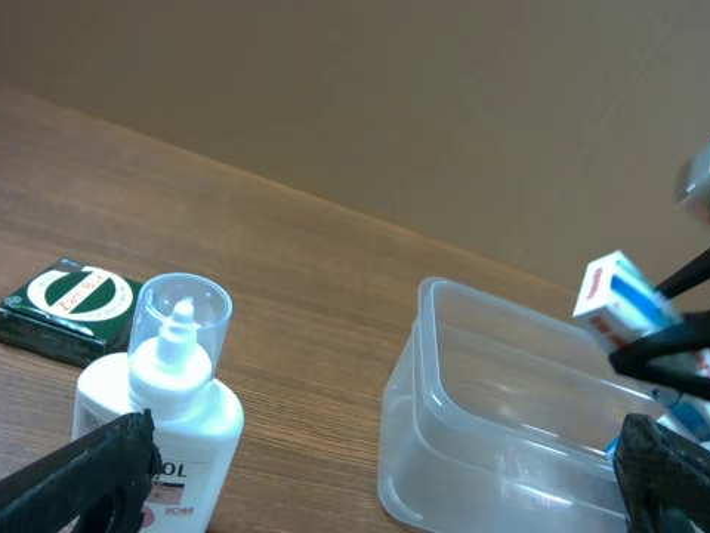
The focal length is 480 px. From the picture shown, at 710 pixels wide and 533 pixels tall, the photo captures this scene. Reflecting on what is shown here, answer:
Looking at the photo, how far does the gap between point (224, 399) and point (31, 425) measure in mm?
138

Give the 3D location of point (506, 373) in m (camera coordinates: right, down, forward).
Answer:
(0.118, 0.083, 0.365)

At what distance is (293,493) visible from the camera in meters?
0.27

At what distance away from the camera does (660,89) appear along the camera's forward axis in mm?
517

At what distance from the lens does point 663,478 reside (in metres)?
0.08

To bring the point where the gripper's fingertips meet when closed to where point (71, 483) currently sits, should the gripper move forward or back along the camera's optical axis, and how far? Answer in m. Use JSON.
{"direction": "back", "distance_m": 0.021}

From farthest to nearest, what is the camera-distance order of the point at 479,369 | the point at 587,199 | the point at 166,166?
the point at 587,199, the point at 166,166, the point at 479,369

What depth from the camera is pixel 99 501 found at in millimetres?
83

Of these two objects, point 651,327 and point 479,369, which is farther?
point 479,369

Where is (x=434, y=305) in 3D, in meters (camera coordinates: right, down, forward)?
(0.055, 0.027, 0.331)

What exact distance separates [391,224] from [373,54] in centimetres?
20.7

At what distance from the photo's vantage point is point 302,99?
55.1cm

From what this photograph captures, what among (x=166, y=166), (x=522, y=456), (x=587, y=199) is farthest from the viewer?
(x=587, y=199)

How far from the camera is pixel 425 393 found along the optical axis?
241mm

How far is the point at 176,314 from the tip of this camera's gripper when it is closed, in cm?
9.5

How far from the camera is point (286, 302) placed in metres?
0.41

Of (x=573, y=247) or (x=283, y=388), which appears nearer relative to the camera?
(x=283, y=388)

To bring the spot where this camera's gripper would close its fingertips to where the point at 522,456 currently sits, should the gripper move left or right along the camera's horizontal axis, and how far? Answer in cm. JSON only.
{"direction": "right", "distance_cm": 7.9}

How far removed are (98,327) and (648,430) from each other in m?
0.29

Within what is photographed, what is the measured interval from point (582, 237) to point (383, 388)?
403 mm

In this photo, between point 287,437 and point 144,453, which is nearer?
point 144,453

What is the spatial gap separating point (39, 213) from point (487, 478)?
38.6cm

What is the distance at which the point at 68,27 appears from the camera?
0.53 metres

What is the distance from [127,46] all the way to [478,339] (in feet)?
1.58

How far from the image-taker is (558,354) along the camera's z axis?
34.9cm

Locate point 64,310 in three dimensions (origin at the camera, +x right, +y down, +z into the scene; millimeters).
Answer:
(-169, 25, 290)

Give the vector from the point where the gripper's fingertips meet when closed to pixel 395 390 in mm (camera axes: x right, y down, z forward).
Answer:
(22, 48, 222)
